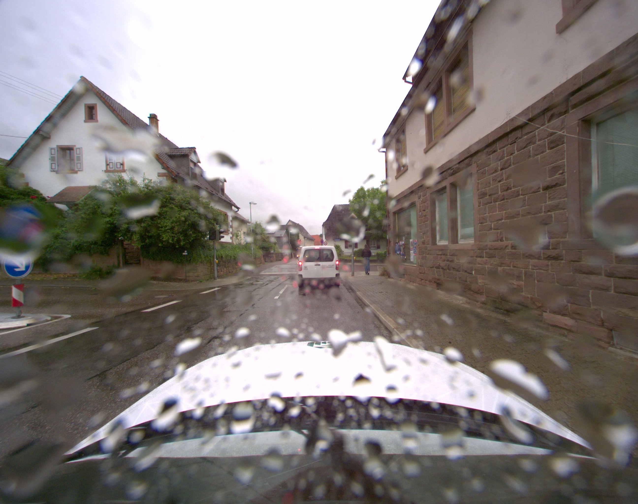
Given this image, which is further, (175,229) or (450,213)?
(175,229)

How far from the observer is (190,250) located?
12884 millimetres

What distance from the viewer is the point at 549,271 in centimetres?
376

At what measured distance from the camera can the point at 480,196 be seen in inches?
207

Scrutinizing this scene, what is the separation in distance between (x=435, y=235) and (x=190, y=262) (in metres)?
12.2

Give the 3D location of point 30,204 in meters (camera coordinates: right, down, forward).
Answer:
(-15.91, -2.49, 12.97)

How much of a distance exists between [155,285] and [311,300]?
7740mm

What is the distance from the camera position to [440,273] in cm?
699

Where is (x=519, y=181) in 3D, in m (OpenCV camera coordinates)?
(3.46, -1.20, 4.21)

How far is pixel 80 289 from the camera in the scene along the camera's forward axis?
20.0 ft

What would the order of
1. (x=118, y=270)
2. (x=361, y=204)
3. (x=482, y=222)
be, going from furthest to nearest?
(x=361, y=204) → (x=118, y=270) → (x=482, y=222)

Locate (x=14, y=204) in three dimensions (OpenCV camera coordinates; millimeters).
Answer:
(-16270, -2376, 12580)

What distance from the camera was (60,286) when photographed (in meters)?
5.85

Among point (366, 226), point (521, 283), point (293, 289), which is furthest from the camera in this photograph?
point (366, 226)

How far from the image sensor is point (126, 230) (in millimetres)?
10587

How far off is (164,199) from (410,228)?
1167 cm

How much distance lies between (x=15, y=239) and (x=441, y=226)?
19110 millimetres

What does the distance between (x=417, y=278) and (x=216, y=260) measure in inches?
445

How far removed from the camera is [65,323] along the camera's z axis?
5.69 m

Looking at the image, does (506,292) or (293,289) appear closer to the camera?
(506,292)

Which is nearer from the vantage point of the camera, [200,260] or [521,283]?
[521,283]

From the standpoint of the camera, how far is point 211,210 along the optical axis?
12961 mm

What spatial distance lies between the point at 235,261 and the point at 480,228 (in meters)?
17.3
